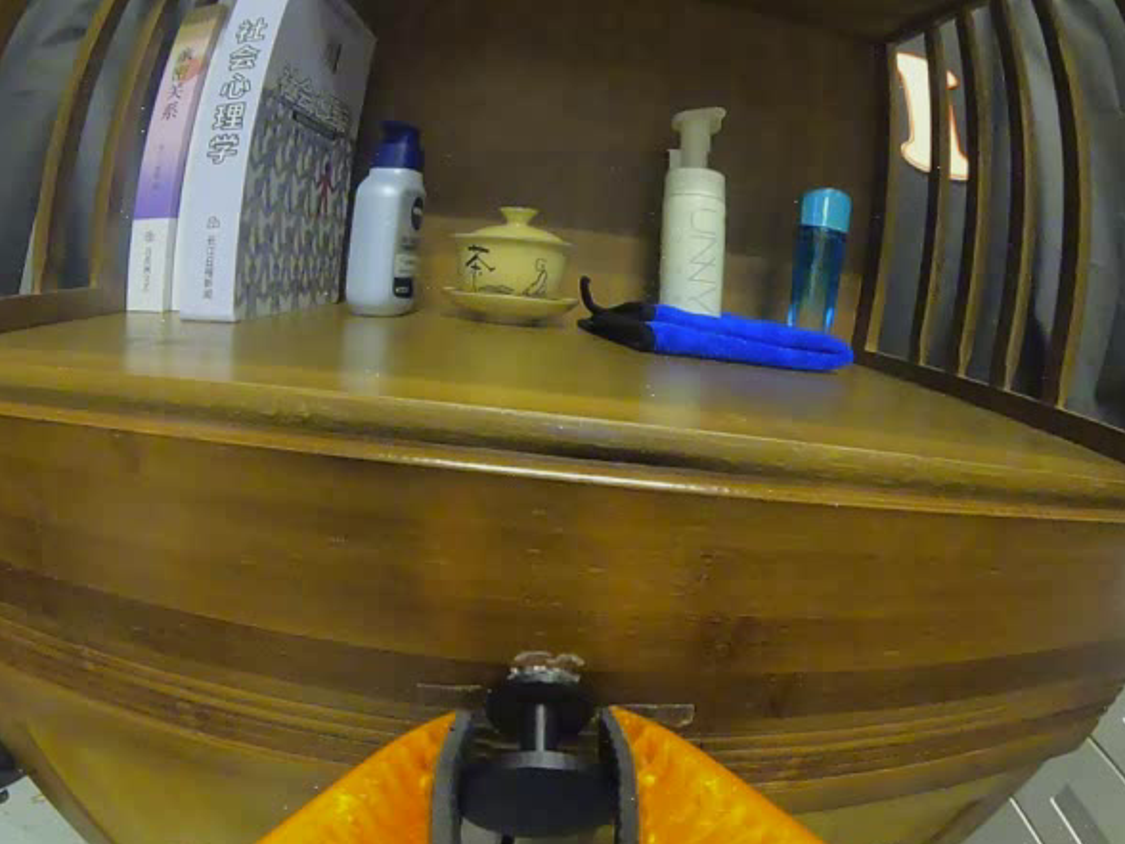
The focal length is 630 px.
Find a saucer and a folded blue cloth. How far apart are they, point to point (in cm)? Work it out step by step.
Saucer: pixel (513, 309), depth: about 36.4 cm
Folded blue cloth: pixel (718, 333), depth: about 32.2 cm
Offset across the image: about 11.5 cm
Depth offset = 36.4 - 32.2 = 4.2 cm
Total distance = sqrt(offset across the image^2 + depth offset^2) = sqrt(11.5^2 + 4.2^2) = 12.2 cm
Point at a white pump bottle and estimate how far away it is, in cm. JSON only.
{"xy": [693, 222], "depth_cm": 37.3}
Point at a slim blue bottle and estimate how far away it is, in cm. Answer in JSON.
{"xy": [819, 257], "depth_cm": 37.2}
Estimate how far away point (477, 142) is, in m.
0.428
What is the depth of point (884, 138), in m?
0.404
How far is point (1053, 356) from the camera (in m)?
0.249
